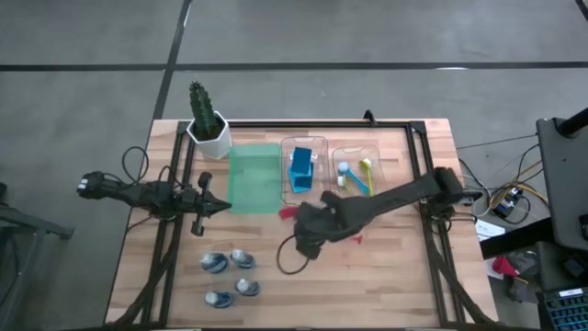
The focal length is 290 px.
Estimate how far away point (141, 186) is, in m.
0.874
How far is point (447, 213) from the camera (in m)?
0.903
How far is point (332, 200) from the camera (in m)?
0.815
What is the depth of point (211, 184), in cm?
92.1
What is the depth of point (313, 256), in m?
0.772
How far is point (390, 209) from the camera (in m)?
0.638
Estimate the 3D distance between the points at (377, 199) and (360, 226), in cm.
6.9
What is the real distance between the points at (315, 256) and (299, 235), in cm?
12.5
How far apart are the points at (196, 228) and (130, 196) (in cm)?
23.2
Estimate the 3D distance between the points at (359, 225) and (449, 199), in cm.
21.4
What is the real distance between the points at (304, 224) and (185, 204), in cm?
34.4
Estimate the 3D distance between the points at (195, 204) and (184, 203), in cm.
5.2
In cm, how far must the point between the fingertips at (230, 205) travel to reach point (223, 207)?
2.0
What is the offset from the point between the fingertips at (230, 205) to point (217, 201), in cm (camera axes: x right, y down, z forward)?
-3.6, -1.2, -0.6
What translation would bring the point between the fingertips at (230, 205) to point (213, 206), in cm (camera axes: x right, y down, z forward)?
-4.5, 0.1, -1.3
